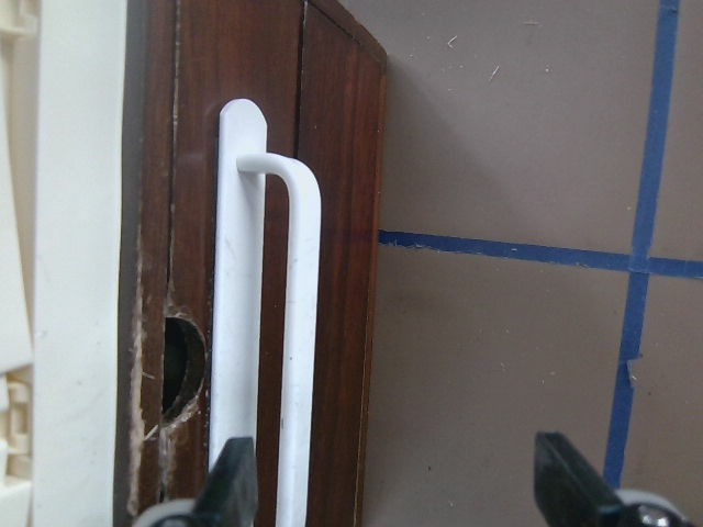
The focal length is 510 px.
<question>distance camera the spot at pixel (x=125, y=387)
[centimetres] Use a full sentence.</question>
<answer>The camera sees the spot at pixel (x=125, y=387) at a depth of 16.6 cm.</answer>
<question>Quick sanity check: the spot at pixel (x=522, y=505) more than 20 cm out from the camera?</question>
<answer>yes</answer>
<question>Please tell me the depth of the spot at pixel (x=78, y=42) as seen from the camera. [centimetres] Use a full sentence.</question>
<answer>The camera sees the spot at pixel (x=78, y=42) at a depth of 14.5 cm.</answer>
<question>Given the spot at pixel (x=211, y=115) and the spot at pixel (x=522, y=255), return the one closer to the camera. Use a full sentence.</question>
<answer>Between the spot at pixel (x=211, y=115) and the spot at pixel (x=522, y=255), the lens is nearest to the spot at pixel (x=211, y=115).</answer>
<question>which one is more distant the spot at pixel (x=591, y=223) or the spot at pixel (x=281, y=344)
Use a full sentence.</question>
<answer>Of the spot at pixel (x=591, y=223) and the spot at pixel (x=281, y=344), the more remote from the camera is the spot at pixel (x=591, y=223).</answer>
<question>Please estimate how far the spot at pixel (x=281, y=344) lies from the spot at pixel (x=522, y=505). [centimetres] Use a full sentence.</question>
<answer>The spot at pixel (x=281, y=344) and the spot at pixel (x=522, y=505) sit about 19.6 cm from each other.</answer>
